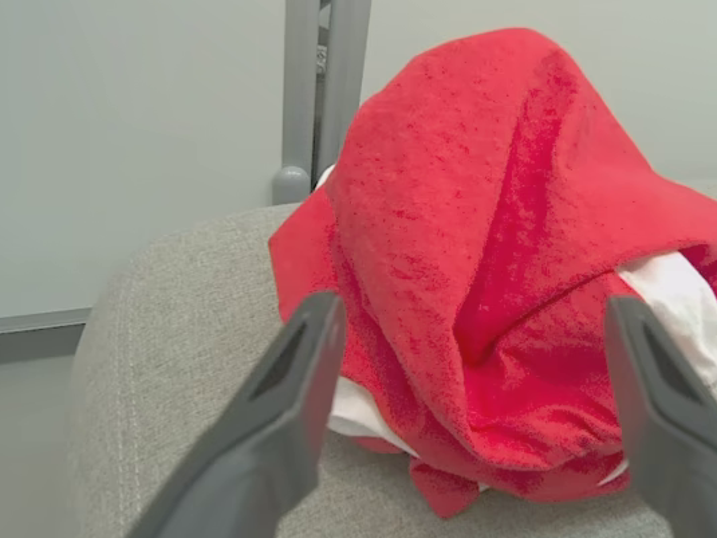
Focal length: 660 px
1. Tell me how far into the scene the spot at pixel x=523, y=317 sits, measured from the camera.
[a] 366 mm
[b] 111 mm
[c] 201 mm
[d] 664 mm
[c] 201 mm
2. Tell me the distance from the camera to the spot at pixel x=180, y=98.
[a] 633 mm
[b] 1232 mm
[a] 633 mm
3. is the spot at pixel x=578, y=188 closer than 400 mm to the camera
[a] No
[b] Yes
[b] Yes
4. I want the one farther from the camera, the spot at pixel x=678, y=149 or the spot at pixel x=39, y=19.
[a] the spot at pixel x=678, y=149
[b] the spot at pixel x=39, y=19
[a] the spot at pixel x=678, y=149
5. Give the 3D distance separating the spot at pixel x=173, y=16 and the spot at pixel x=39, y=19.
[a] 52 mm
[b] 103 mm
[b] 103 mm
